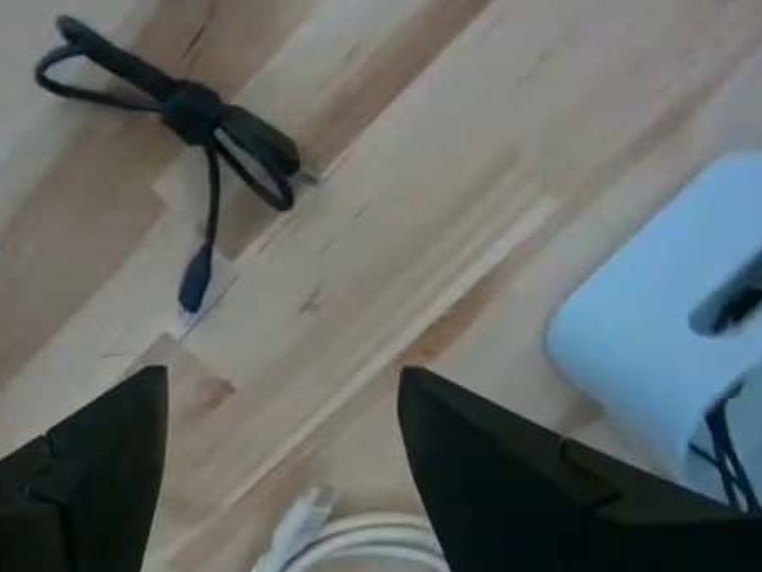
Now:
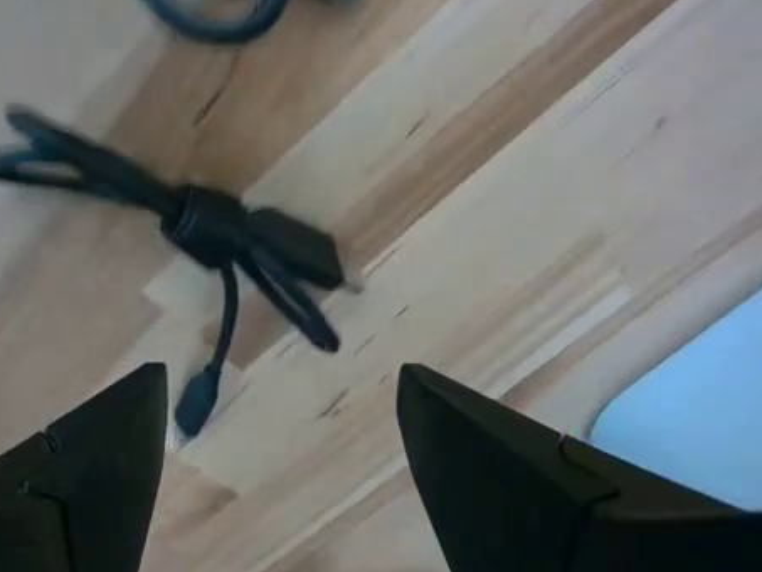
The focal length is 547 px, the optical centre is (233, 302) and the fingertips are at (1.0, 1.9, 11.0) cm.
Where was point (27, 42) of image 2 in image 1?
out of view
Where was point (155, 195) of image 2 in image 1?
[158, 80]
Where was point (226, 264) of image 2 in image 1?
[211, 147]
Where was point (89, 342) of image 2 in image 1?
[111, 229]
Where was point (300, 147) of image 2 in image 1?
[267, 68]
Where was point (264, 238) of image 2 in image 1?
[235, 118]
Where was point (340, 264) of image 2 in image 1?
[300, 158]
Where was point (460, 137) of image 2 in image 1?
[388, 61]
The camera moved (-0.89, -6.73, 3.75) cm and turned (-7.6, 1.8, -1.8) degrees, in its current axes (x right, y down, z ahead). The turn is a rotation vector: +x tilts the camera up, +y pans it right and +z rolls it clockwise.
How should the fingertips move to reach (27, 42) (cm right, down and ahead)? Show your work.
Same point in image 1: out of view, so can't triangulate
Estimated depth: about 12.0 cm
Right of the camera = (x - centre x) * depth / focal length = (27 - 233) * 12.0 / 547 = -4.5 cm
Down from the camera = (y - centre y) * depth / focal length = (42 - 302) * 12.0 / 547 = -5.7 cm
Offset = (right, down, depth) - fingertips = (-4.5, -5.7, 12.0) - (1.0, 1.9, 11.0) = (-5.5, -7.6, 1.0) cm
Between the fingers? no
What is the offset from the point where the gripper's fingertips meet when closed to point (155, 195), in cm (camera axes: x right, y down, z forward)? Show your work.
Same point in image 1: (158, 80)
Lens distortion: small
Without the rotation = (158, 80) rotated by (7.6, -1.8, 1.8) degrees = (143, -14)
Shift in y = -14 - 195 = -209 px
Pixels from centre = -14 - 302 = -316 px
Depth = (focal length * move down - pixels from centre * move ahead) / shift = (547 * (-6.73) - (-316) * 3.75) / (-209) = (-3681.31 - (-1185)) / (-209) = -2496.31 / (-209) = 11.9 cm
Right of the camera = (x - centre x) * depth / focal length = (155 - 233) * 11.9 / 547 = -1.7 cm
Down from the camera = (y - centre y) * depth / focal length = (195 - 302) * 11.9 / 547 = -2.3 cm
Offset = (right, down, depth) - fingertips = (-1.7, -2.3, 11.9) - (1.0, 1.9, 11.0) = (-2.7, -4.2, 0.9) cm
Between the fingers? no
